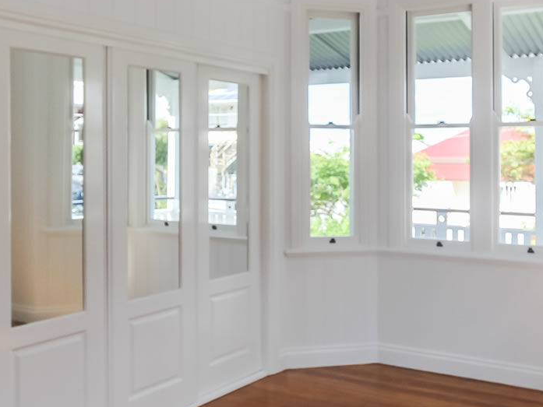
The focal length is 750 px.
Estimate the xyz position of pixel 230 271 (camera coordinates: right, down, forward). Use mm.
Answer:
(-277, 482, 5137)

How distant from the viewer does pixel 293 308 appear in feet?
18.5

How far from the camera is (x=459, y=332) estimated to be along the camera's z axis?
17.7 feet

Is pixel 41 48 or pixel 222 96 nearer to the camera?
pixel 41 48

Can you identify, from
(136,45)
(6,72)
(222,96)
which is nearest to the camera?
(6,72)

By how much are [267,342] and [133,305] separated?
59.5 inches

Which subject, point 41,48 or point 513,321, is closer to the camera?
point 41,48

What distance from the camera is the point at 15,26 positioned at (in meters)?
3.60

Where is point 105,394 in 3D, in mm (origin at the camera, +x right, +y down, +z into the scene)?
(-898, 1047, 4020)

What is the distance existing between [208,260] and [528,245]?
223cm

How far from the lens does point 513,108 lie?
5226 mm

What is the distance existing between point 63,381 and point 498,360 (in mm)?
3063

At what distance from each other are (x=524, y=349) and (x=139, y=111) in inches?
120

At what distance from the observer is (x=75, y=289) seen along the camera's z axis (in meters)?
3.87

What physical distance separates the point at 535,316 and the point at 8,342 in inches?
135

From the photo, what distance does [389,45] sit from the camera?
5694mm

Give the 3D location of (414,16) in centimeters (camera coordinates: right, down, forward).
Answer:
(107, -135, 567)

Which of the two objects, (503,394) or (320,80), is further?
(320,80)

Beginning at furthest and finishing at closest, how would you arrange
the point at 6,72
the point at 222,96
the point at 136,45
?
the point at 222,96
the point at 136,45
the point at 6,72

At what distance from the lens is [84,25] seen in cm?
393

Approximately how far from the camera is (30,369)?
358cm

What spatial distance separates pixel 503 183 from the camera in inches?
207

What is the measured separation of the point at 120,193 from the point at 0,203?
0.76 m
